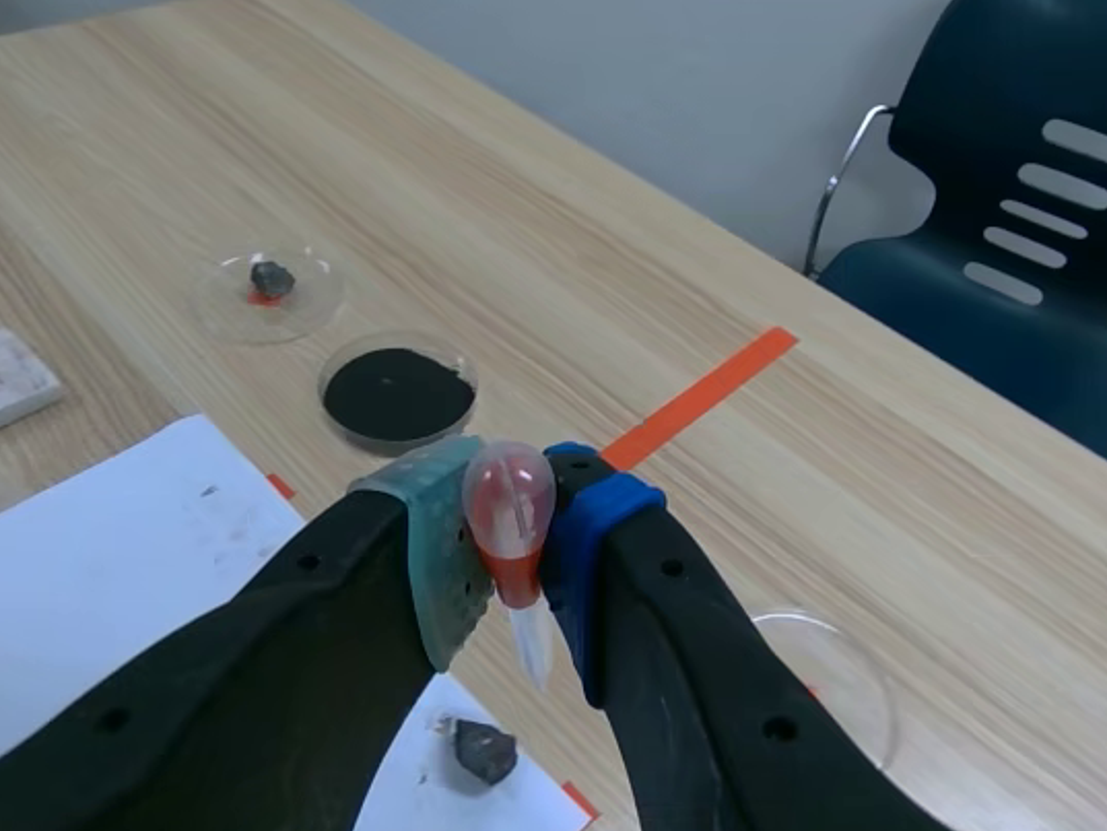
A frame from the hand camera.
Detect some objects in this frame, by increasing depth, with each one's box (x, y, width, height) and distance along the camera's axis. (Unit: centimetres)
dark gray rock: [454, 720, 63, 66], 32.7 cm
petri dish: [752, 608, 147, 161], 39.0 cm
orange tape strip: [602, 328, 196, 142], 46.3 cm
petri dish: [320, 332, 158, 124], 46.3 cm
dark gray rock: [249, 262, 48, 37], 49.7 cm
petri dish: [192, 243, 152, 101], 50.0 cm

